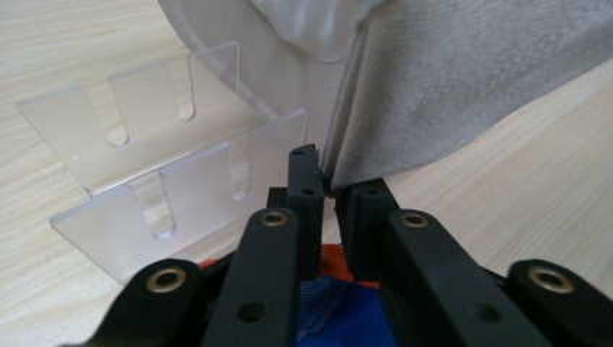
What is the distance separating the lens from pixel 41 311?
14.4cm

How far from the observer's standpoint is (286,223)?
2.92 inches

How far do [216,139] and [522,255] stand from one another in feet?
0.664

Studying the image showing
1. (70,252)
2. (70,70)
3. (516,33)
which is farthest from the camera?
(70,70)

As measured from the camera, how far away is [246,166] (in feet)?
0.483

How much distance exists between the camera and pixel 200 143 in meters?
0.204

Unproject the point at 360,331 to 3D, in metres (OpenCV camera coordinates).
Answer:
(0.026, 0.075, 0.148)

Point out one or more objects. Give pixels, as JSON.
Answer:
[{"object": "clear slotted stand", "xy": [165, 166]}]

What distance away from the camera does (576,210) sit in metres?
0.208

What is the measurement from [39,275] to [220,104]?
0.128 meters

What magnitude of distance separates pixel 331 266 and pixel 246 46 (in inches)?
4.95

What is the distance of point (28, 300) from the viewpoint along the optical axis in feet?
0.480

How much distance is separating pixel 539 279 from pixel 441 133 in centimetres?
4.7

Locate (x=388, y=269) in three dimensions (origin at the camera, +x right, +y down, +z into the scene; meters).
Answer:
(0.021, 0.025, 0.081)

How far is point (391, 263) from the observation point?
0.261ft

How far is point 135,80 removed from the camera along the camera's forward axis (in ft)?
0.499

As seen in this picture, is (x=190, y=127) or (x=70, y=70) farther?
(x=70, y=70)

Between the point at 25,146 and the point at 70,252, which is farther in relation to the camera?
the point at 25,146
